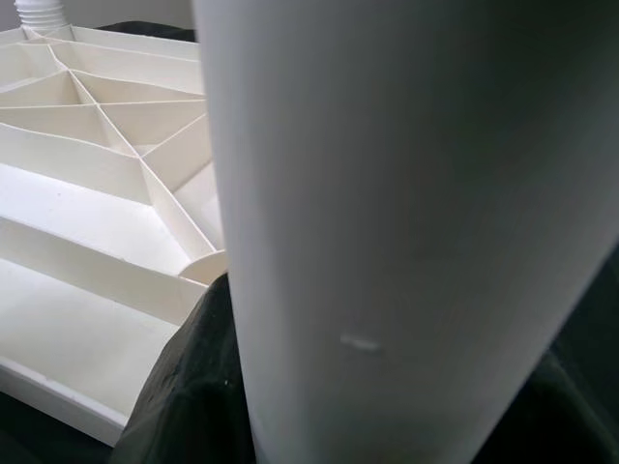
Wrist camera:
distant one of the point at <79, 404>, the point at <59, 183> - The point at <59, 183>.
deeper of the point at <110, 151> and the point at <18, 321> - The point at <110, 151>.
greater camera distance (the point at <121, 89>, the point at <85, 186>) - The point at <121, 89>.
the point at <114, 269> depth from viewpoint - 0.146m.
Euclidean distance the point at <85, 186> to the point at <18, 321> - 0.087m.
